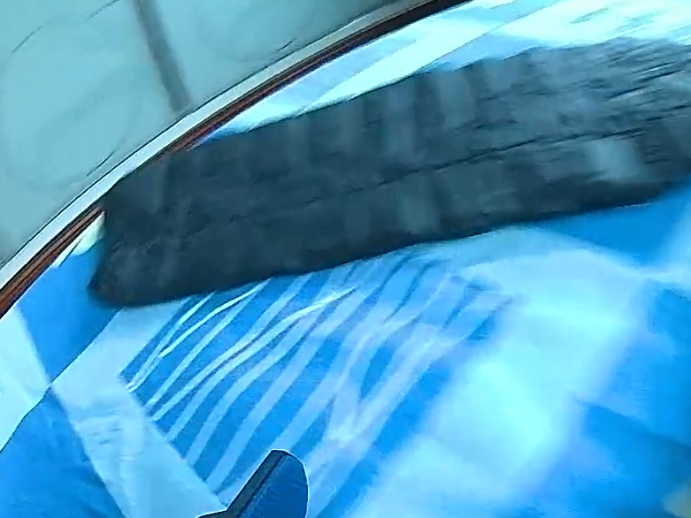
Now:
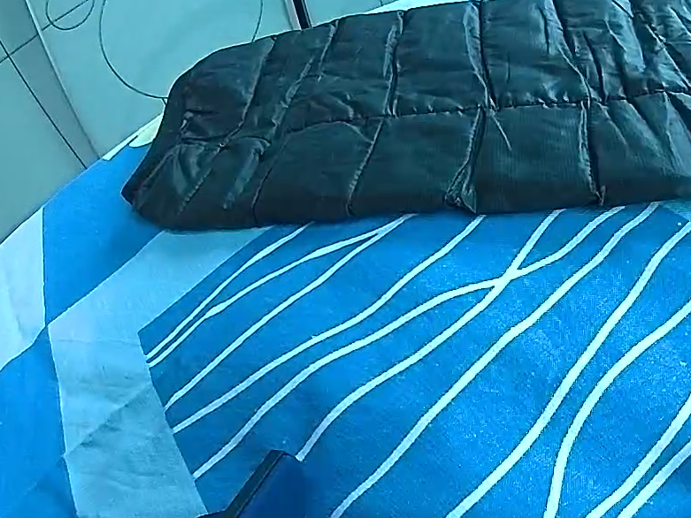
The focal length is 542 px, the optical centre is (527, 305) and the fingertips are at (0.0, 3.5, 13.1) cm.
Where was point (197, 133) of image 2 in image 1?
[130, 240]
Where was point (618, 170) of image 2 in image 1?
[384, 232]
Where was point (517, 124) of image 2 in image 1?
[327, 211]
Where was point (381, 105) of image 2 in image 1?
[248, 207]
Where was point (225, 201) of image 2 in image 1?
[158, 284]
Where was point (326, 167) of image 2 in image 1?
[218, 254]
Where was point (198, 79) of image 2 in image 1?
[119, 198]
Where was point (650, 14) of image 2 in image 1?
[422, 104]
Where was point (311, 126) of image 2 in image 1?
[206, 227]
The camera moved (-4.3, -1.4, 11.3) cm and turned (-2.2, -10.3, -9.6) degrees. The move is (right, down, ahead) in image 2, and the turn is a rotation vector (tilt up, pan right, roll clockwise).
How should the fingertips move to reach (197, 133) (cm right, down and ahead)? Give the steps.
Same point in image 1: (130, 240)
Lens distortion: too large to triangulate
Depth by eye: about 20.1 cm
Right of the camera: about -14.8 cm
Down from the camera: about -7.7 cm
From the fingertips = (right, down, depth) - fingertips = (-14.8, -7.7, 20.1) - (0.0, 3.5, 13.1) = (-14.8, -11.2, 7.0) cm
Between the fingers? no
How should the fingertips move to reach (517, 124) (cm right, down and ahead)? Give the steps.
Same point in image 1: (327, 211)
Lens distortion: too large to triangulate
Depth by eye: about 17.5 cm
Right of the camera: about -0.3 cm
Down from the camera: about -6.1 cm
From the fingertips = (right, down, depth) - fingertips = (-0.3, -6.1, 17.5) - (0.0, 3.5, 13.1) = (-0.3, -9.6, 4.4) cm
Between the fingers? no
